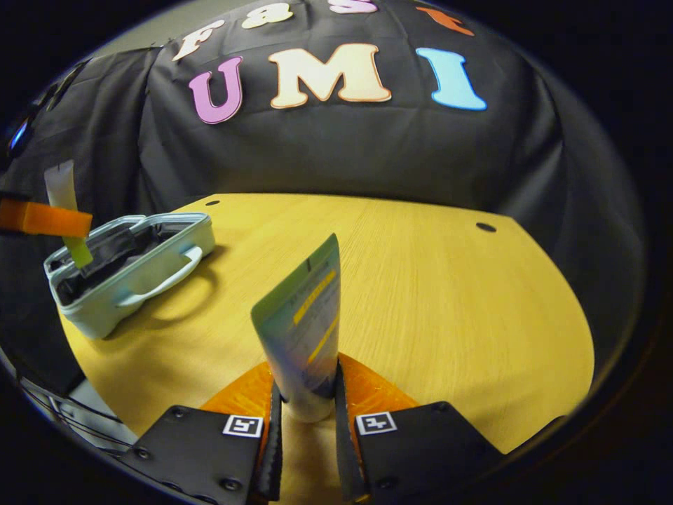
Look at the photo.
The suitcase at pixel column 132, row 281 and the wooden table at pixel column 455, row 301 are 45.0 centimetres apart.
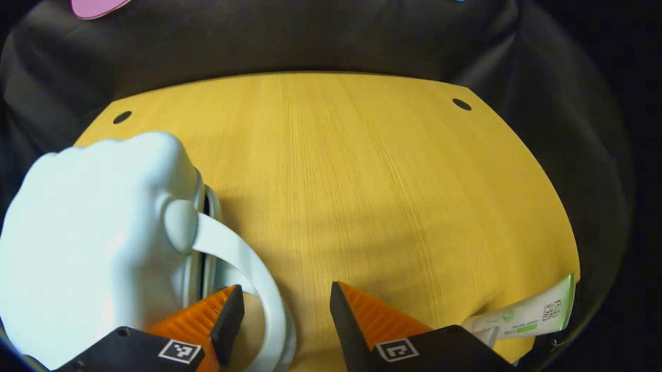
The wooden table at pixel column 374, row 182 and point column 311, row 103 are 22.3 centimetres apart.
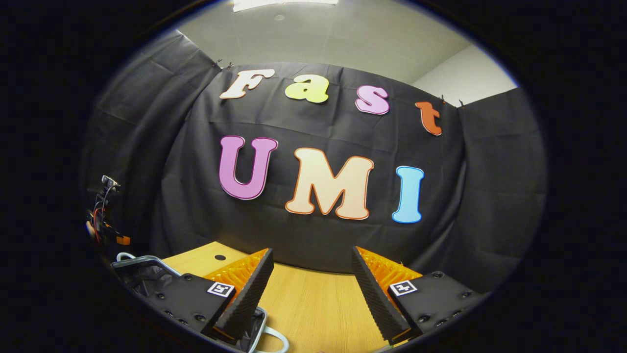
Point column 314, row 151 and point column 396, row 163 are 41.4 centimetres apart.
